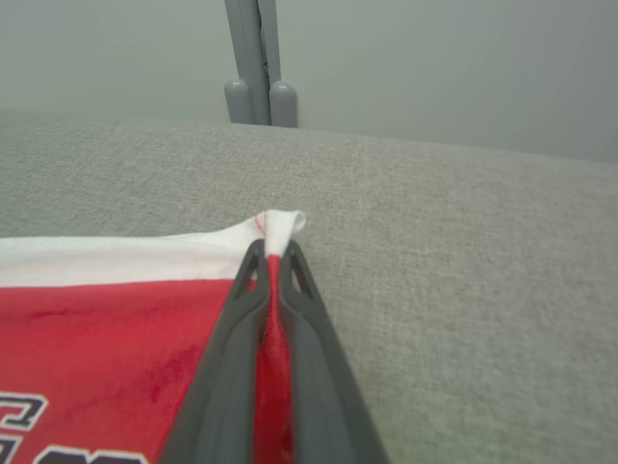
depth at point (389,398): 11 centimetres.
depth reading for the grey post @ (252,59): 43 centimetres.
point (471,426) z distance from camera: 10 centimetres.
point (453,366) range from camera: 12 centimetres.
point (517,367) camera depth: 12 centimetres.
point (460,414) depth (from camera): 11 centimetres.
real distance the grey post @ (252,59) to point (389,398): 44 centimetres.
